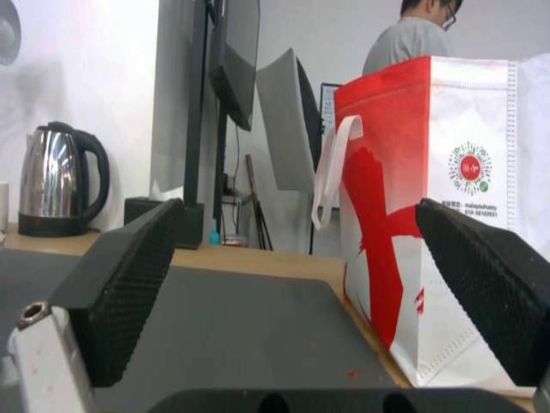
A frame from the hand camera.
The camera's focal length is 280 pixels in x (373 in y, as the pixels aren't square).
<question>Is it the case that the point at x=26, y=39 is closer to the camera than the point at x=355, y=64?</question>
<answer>yes</answer>
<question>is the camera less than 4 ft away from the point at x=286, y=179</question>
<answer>no</answer>
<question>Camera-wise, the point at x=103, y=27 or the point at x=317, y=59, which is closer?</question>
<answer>the point at x=103, y=27</answer>
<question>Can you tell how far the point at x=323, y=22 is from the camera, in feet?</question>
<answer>9.8 ft</answer>
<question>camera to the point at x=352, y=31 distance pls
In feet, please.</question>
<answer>9.7 ft</answer>
